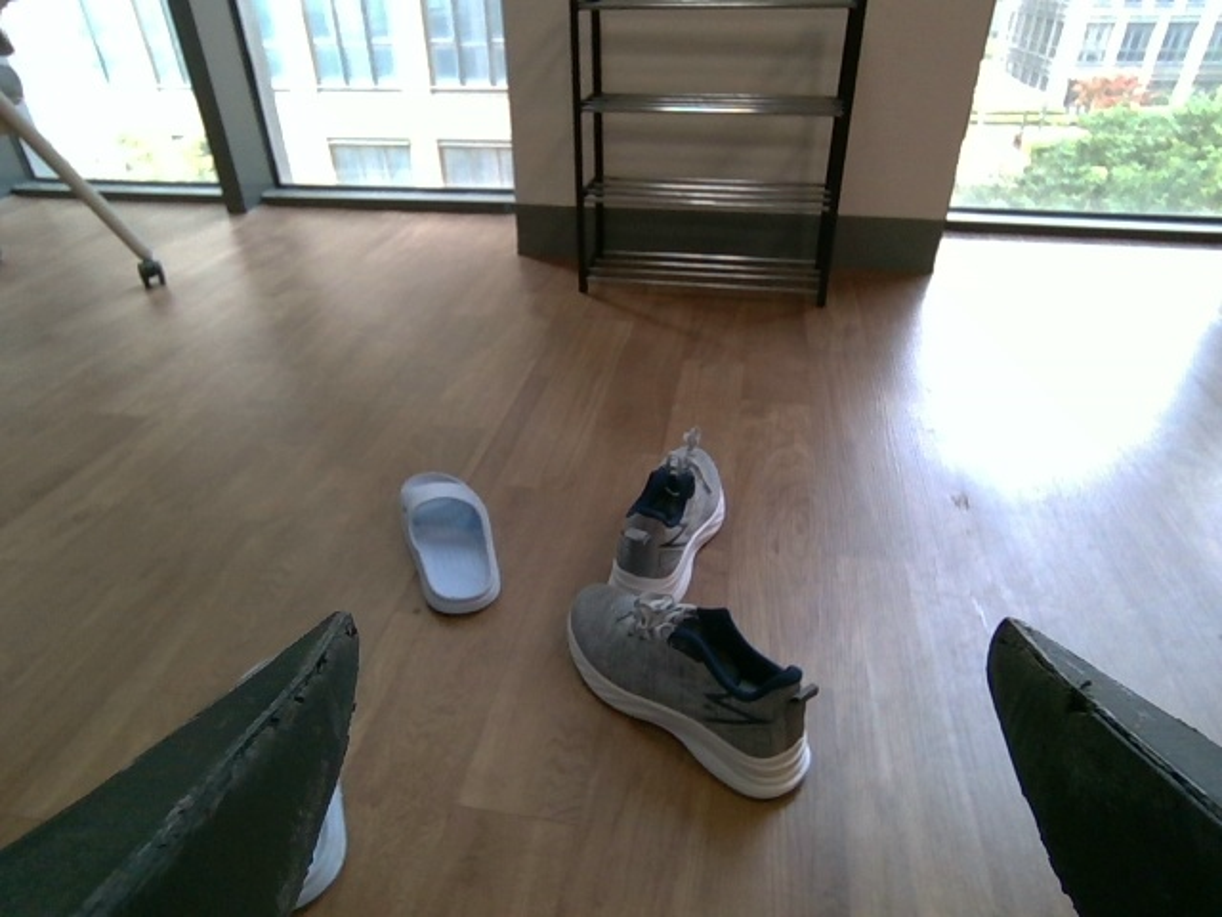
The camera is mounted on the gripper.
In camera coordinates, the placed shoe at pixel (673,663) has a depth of 0.631 meters.
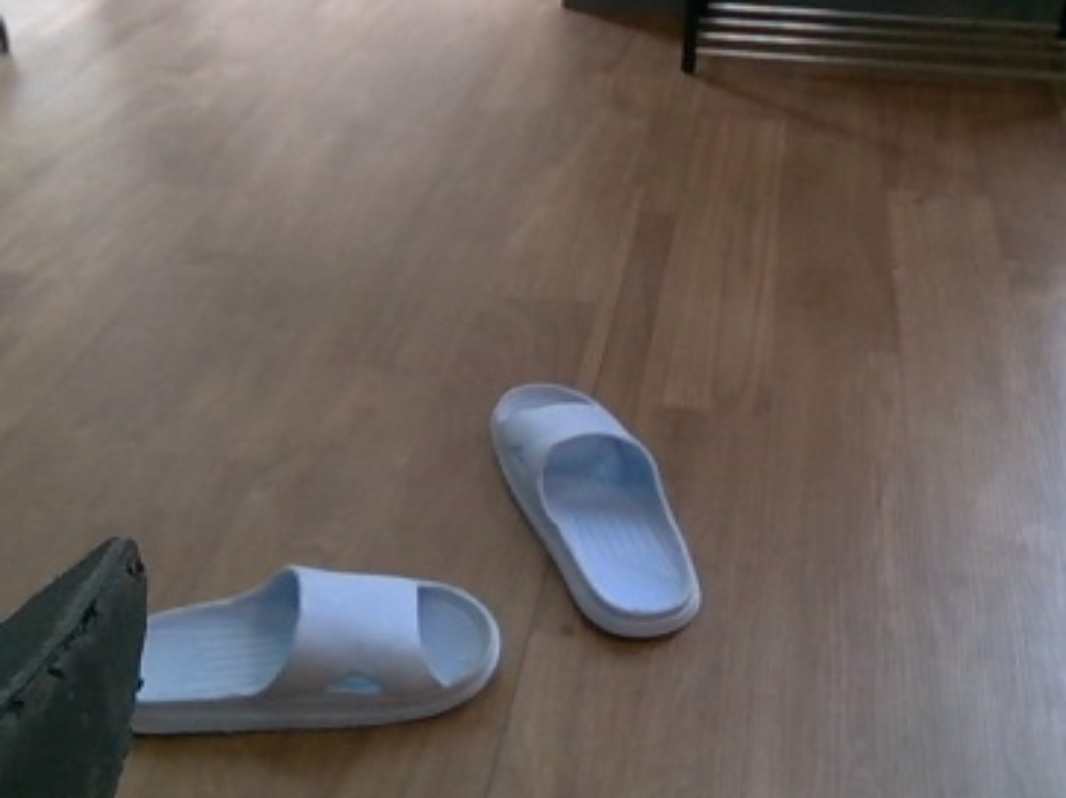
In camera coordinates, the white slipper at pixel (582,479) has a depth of 0.833 meters.
